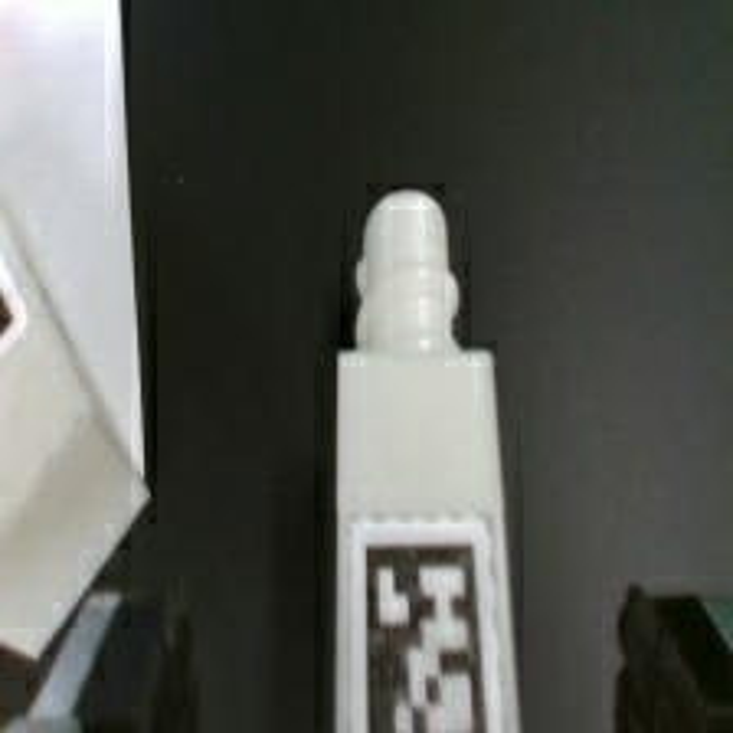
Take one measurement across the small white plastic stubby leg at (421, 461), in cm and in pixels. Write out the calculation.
Real size ≈ 2.9 cm
Opposite edges: (338, 461), (499, 461)
Apparent size = 499 − 338 = 161 px
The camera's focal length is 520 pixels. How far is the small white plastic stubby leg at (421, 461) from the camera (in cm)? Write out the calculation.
Distance = focal length × real size ÷ apparent size = 520 × 2.9 ÷ 161 = 9.4 cm
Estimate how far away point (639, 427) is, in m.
0.13
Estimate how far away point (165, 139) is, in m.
0.15
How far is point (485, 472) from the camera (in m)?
0.09
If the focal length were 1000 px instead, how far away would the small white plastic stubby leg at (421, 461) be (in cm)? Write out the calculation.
Distance = focal length × real size ÷ apparent size = 1000 × 2.9 ÷ 161 = 18.0 cm
